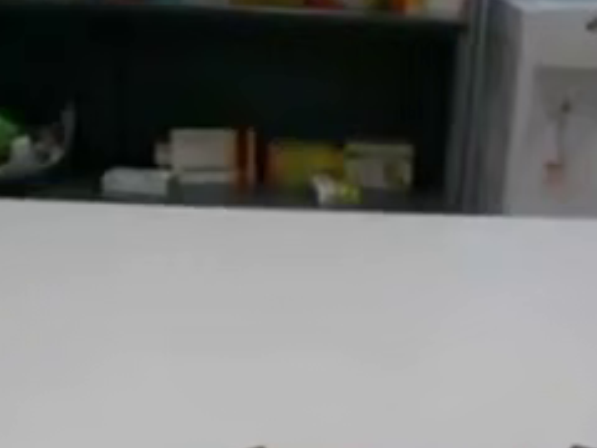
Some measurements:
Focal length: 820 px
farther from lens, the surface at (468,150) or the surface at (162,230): the surface at (468,150)
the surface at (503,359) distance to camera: 0.44 meters
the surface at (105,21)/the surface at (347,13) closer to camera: the surface at (347,13)
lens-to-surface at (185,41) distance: 1.82 meters
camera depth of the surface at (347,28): 1.80 meters
